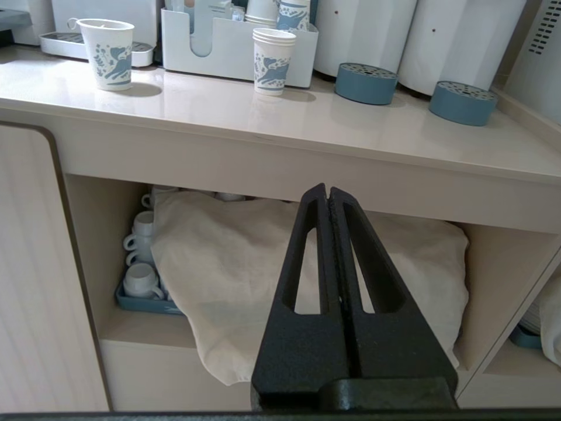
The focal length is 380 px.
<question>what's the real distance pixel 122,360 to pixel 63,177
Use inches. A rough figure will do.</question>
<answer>17 inches.</answer>
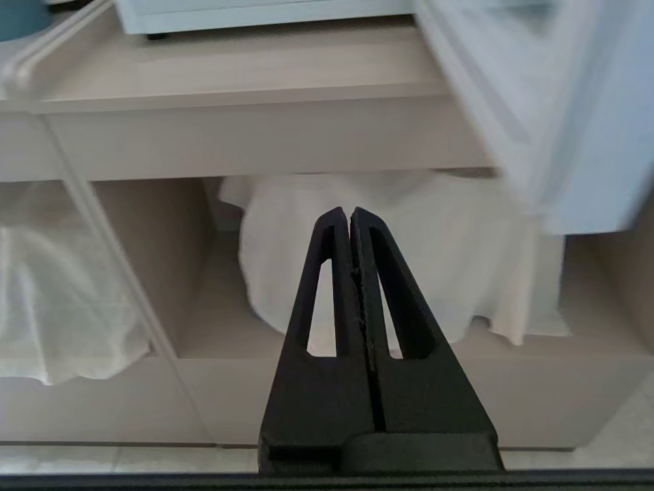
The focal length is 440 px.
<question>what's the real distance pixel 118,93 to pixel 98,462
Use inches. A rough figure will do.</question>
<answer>37 inches.</answer>
